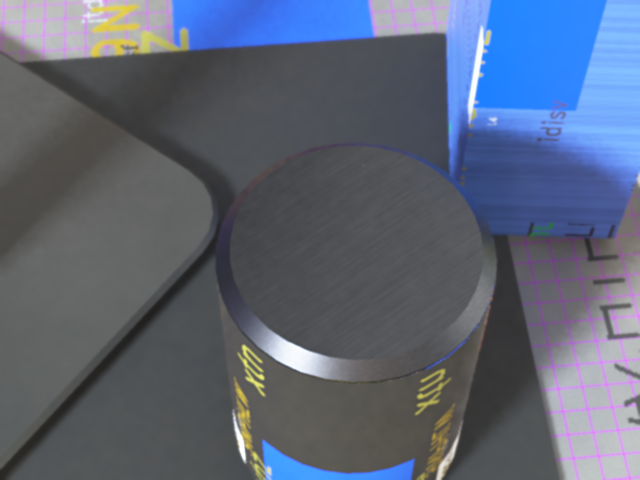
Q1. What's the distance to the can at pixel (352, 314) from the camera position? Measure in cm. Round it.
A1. 31 centimetres

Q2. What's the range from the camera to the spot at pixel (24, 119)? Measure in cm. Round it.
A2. 47 centimetres

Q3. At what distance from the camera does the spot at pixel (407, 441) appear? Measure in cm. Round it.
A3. 34 centimetres

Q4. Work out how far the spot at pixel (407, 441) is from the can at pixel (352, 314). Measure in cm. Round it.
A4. 5 centimetres

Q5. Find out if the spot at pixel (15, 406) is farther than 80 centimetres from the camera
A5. no

